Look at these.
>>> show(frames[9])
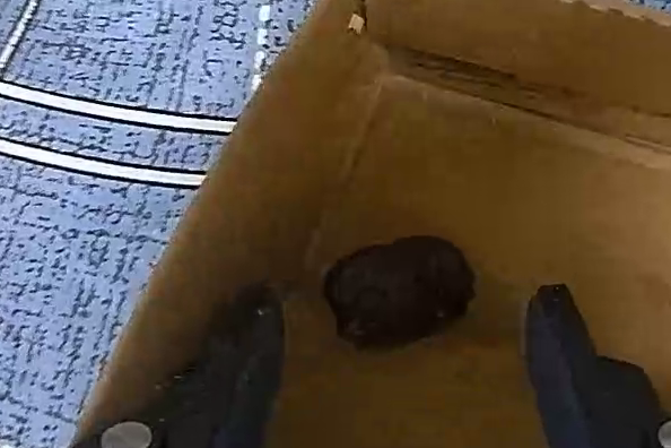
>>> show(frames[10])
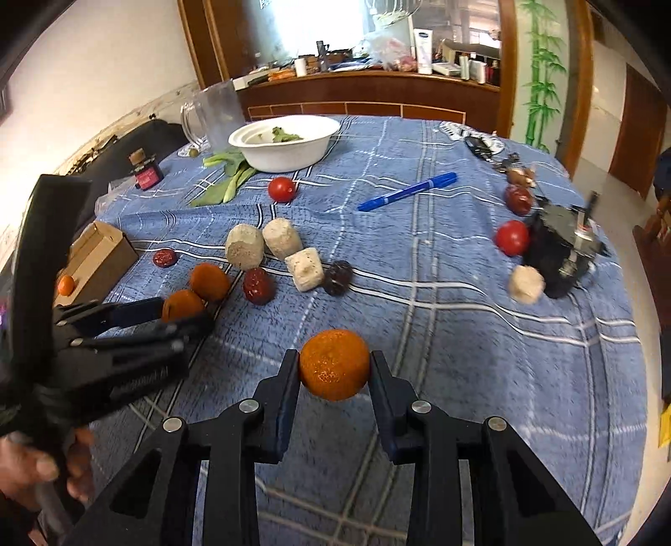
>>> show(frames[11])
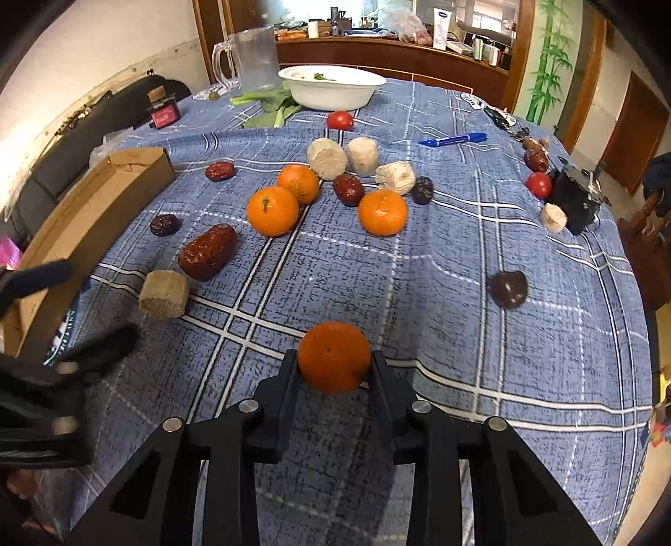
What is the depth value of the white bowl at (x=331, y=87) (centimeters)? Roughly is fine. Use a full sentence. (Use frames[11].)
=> Along the camera's viewing axis, the white bowl at (x=331, y=87) is 25 cm out.
